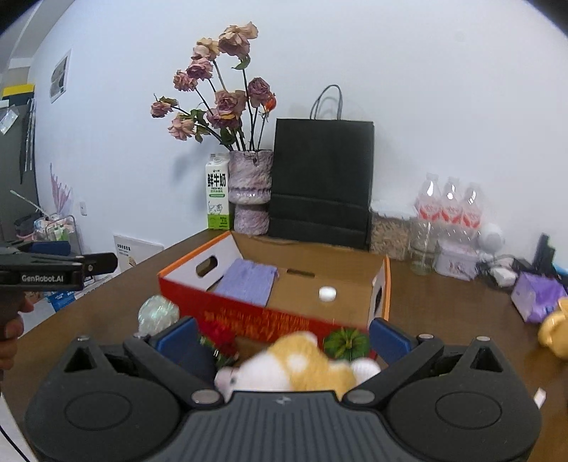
what is distance of the point at 400,223 to the camera
Answer:
22.9 inches
farther from camera: the point at 237,141 than the purple cloth at 247,281? Write 1 for yes and 0 for no.
Answer:
1
Of the two, the point at 387,159 and the point at 119,332, which is closest to the camera?
Answer:
The point at 119,332
Estimate how far from the lens the point at 246,245 is.
Answer:
22.3 inches
